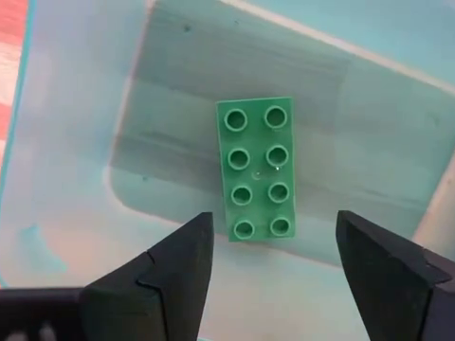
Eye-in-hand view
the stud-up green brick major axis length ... 2.5 inches
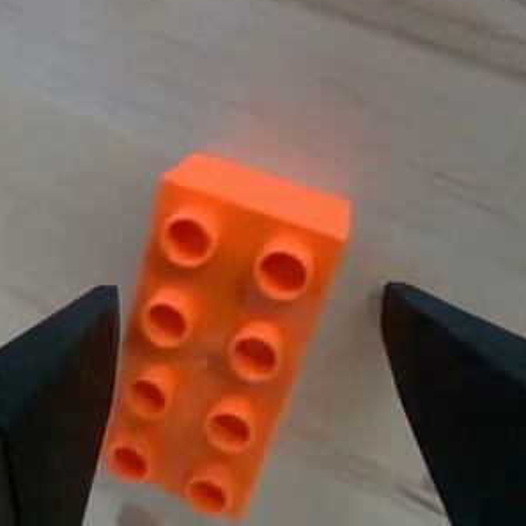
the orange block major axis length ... 2.5 inches
